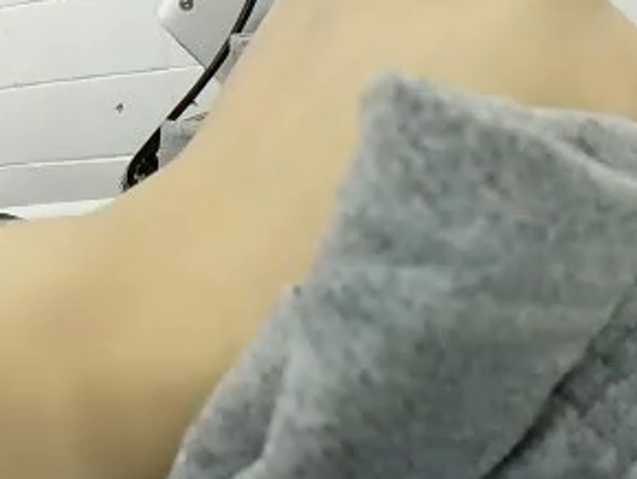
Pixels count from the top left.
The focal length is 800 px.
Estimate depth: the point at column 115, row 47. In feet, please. The depth is 5.5 feet.
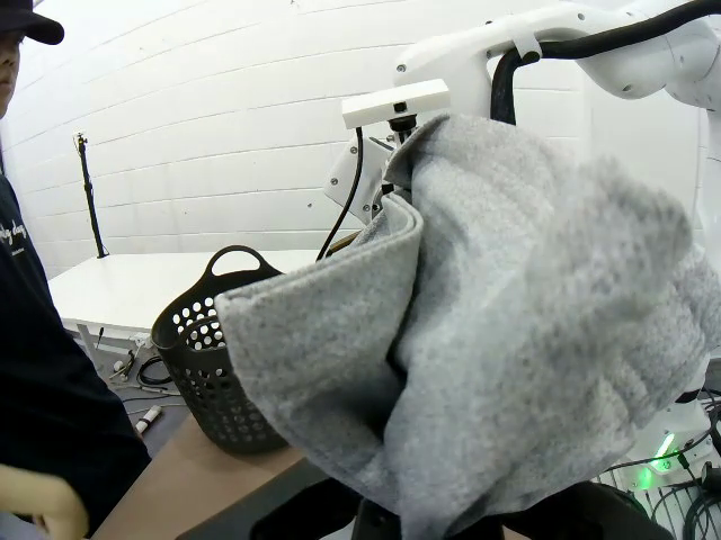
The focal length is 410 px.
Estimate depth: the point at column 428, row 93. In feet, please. The depth is 0.9 feet.
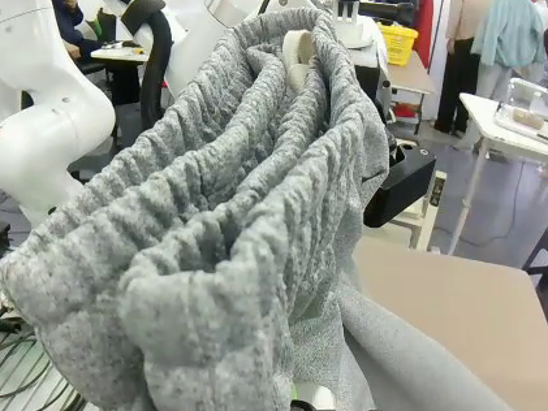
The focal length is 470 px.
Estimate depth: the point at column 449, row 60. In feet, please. The depth is 13.0 feet.
